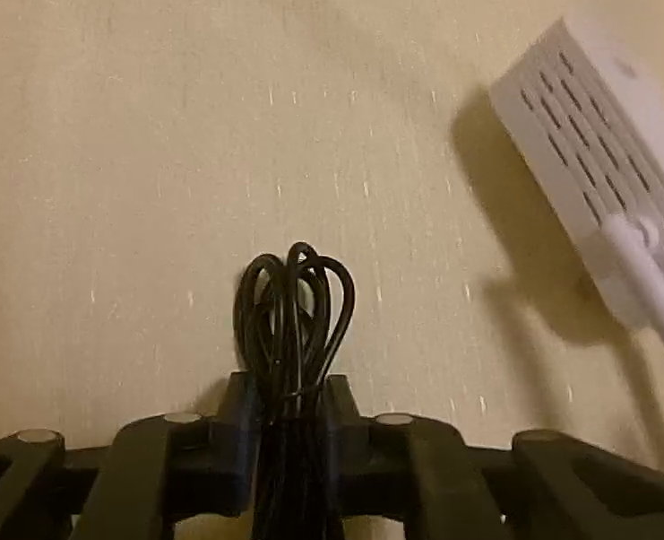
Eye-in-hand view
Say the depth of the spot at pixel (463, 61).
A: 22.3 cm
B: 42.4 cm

A

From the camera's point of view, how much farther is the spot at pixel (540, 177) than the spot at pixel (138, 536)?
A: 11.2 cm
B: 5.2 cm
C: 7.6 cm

A

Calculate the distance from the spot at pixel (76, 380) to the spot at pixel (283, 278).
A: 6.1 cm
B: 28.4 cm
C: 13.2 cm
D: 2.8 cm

A

